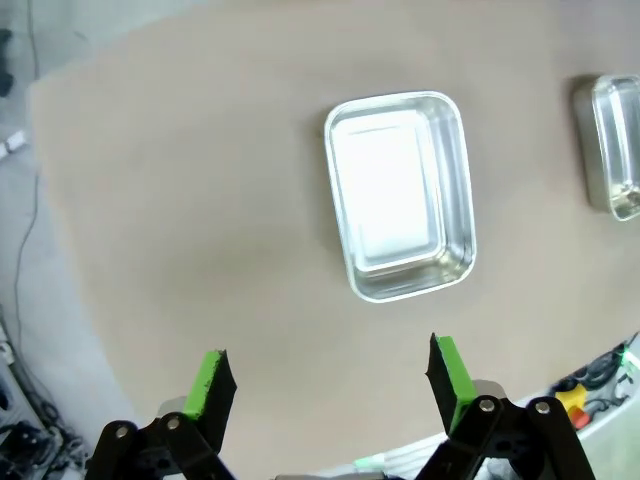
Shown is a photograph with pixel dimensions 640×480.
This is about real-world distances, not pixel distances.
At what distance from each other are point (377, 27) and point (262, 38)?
0.12 meters

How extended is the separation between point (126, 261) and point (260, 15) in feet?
0.96

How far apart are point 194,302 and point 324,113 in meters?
0.24

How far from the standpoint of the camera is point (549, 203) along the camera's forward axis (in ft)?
1.27

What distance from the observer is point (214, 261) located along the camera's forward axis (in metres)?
0.36

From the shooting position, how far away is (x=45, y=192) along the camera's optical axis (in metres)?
0.32

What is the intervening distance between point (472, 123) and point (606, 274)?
12.66 inches

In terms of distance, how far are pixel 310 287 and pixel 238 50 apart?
0.26m

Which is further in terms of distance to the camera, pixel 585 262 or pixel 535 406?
pixel 585 262

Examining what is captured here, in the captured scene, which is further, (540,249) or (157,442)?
(540,249)

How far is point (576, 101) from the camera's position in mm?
354

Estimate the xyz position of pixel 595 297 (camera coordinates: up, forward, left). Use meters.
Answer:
(-0.058, 0.437, -0.403)

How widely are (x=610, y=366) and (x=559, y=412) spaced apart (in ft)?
2.74

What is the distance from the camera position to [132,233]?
342 mm

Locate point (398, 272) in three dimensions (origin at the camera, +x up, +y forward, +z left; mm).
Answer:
(-15, 380, -76)

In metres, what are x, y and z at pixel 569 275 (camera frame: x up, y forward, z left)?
(-0.023, 0.419, -0.332)

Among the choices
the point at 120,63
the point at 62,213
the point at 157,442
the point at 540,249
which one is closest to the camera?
the point at 157,442

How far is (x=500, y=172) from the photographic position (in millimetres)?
370

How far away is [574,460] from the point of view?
0.07 metres

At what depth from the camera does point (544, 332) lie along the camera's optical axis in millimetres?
438

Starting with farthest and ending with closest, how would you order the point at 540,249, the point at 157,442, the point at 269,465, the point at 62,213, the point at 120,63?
the point at 269,465 → the point at 540,249 → the point at 62,213 → the point at 120,63 → the point at 157,442

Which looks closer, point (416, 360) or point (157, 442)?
point (157, 442)

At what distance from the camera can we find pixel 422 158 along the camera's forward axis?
1.165 ft
